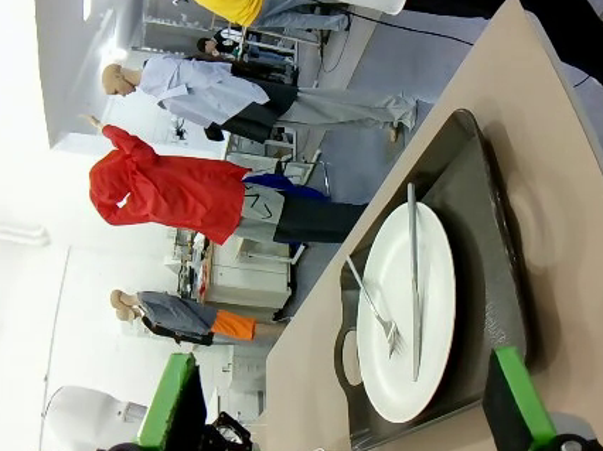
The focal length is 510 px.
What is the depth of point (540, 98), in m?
0.435
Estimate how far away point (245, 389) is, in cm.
516.9
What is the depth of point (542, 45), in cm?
44.0
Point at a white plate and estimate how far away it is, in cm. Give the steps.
Pixel: (398, 396)
Edge pixels: (406, 207), (406, 420)
Span in pixels = 420 - 207 = 213 px
Physical span ≈ 25.0 cm
Distance from the camera = focal length * physical span / span in pixels = 510 * 25.0 / 213 = 59.9 cm
